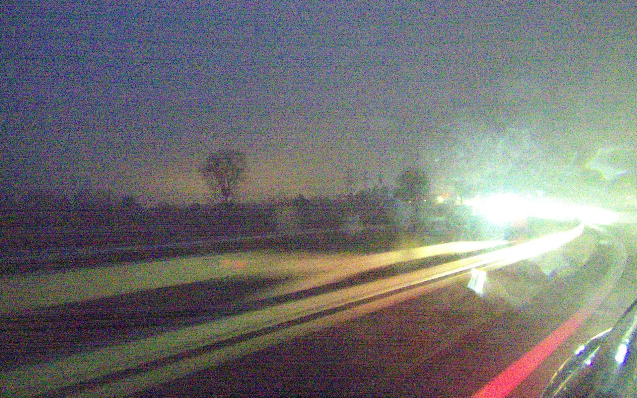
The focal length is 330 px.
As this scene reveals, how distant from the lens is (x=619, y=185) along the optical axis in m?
76.0

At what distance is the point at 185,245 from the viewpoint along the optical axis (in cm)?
800

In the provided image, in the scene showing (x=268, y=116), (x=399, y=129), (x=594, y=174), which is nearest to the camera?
(x=268, y=116)

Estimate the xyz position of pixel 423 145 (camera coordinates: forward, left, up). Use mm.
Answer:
(2509, -832, 366)

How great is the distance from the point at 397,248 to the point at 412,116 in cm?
842

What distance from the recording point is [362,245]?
1001 cm

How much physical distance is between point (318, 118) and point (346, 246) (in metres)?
7.76

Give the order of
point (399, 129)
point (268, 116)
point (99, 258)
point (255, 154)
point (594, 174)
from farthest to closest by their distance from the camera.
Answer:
1. point (594, 174)
2. point (99, 258)
3. point (399, 129)
4. point (268, 116)
5. point (255, 154)

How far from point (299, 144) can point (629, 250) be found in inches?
513

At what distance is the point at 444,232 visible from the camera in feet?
44.4

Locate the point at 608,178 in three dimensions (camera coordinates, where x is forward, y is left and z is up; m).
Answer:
(71.96, -64.25, 3.54)

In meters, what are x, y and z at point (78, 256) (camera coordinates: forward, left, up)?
(6.35, 4.54, -1.13)

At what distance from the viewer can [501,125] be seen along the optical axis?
2.48 metres

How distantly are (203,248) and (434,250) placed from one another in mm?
7325

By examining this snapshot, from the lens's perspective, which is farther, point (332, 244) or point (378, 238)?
point (378, 238)

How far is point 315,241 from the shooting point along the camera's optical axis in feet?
31.2

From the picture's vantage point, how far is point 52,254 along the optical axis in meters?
7.44

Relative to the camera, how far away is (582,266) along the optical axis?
7795 millimetres

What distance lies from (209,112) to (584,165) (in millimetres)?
97755

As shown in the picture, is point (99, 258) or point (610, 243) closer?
point (99, 258)

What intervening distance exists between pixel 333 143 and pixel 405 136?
594 mm

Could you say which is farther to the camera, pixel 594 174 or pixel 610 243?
pixel 594 174

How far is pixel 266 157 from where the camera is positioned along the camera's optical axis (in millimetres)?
1744
